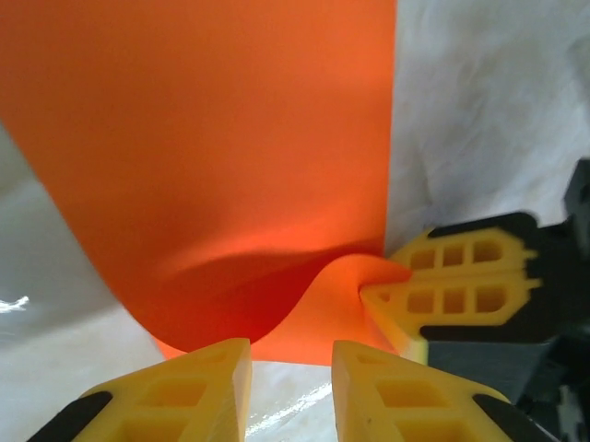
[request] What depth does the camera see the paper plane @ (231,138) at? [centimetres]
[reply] 10.0 cm.
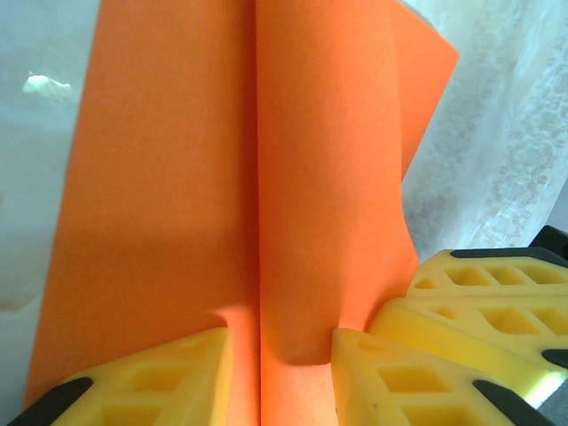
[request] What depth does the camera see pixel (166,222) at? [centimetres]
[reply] 6.9 cm.
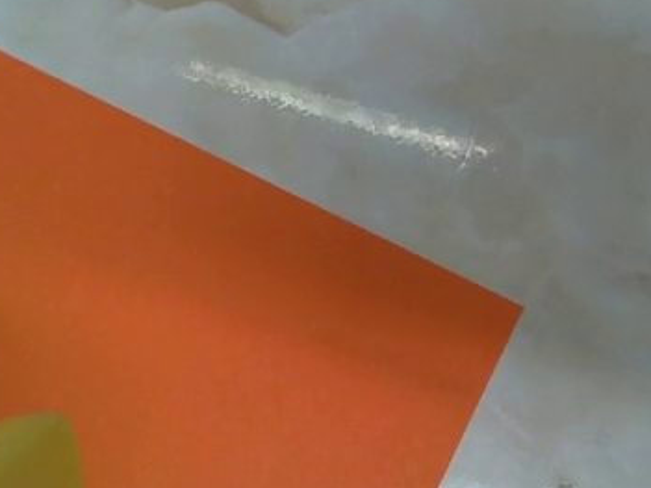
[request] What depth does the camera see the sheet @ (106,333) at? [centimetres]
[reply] 16.0 cm.
